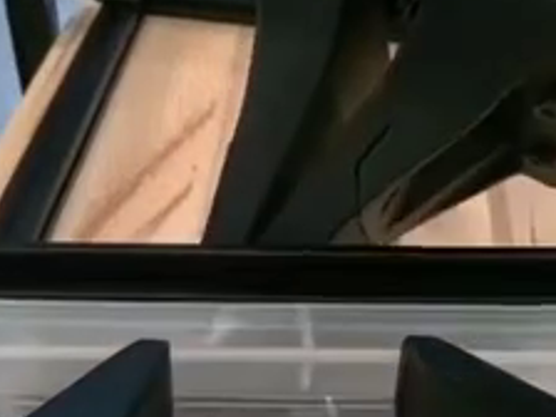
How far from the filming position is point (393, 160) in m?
0.116

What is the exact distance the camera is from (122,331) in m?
0.130

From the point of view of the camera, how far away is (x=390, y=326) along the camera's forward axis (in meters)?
0.136

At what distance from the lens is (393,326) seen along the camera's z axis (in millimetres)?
136

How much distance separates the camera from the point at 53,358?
0.421ft

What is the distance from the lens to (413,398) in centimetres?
10.0
